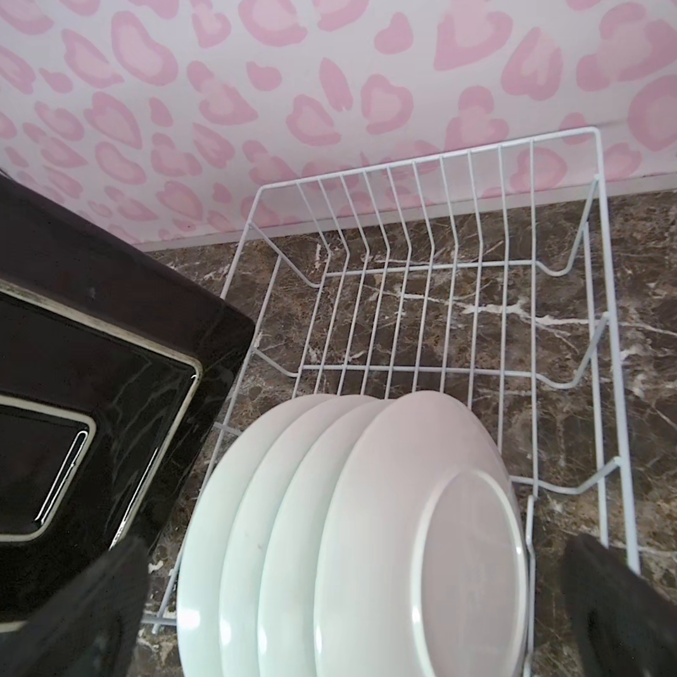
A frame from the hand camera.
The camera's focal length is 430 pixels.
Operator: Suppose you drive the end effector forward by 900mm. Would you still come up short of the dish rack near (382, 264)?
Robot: No
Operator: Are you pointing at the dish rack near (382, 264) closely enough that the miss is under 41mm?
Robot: No
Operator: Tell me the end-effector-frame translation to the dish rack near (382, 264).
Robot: 43mm right / 89mm down / 419mm forward
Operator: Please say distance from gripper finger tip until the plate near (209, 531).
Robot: 156mm
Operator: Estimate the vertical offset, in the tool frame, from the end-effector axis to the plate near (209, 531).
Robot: 105mm down
